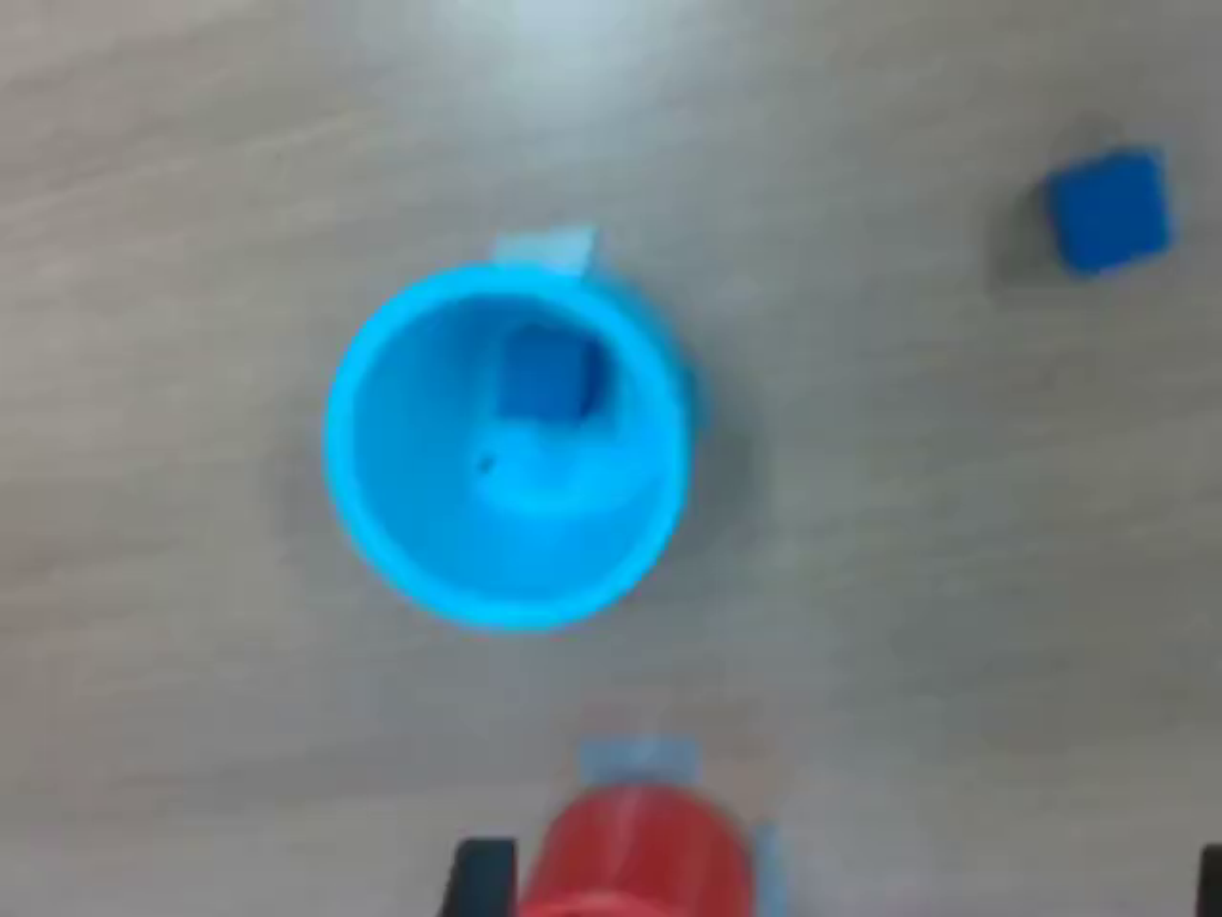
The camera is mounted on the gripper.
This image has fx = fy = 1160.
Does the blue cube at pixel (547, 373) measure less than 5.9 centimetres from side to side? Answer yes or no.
Yes.
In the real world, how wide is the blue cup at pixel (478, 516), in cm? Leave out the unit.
10.0
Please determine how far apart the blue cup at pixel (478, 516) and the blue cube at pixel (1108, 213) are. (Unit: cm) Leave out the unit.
20.5
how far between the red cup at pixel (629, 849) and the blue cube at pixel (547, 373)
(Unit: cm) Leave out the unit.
15.7
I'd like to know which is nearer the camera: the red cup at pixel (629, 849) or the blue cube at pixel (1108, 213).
blue cube
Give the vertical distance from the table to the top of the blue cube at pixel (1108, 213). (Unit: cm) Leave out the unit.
2.7
